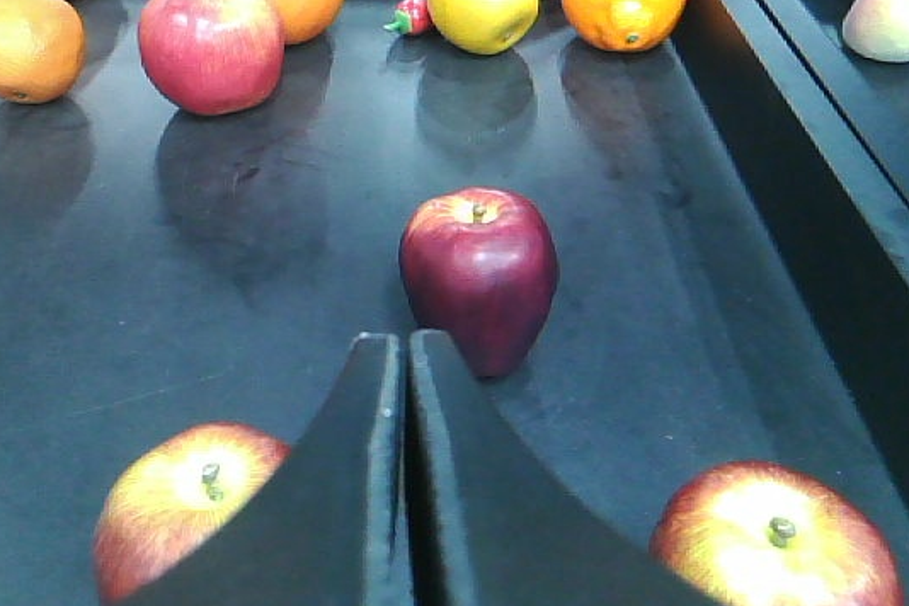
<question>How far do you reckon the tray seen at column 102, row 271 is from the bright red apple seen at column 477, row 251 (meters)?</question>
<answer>I get 0.219 meters.</answer>
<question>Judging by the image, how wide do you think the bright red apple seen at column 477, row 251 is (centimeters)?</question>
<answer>7.1 centimeters wide.</answer>
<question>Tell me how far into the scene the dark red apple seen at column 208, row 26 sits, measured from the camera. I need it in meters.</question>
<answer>It's 0.535 meters away.</answer>
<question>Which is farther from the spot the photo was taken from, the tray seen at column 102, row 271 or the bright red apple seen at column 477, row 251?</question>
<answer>The tray is deeper.</answer>
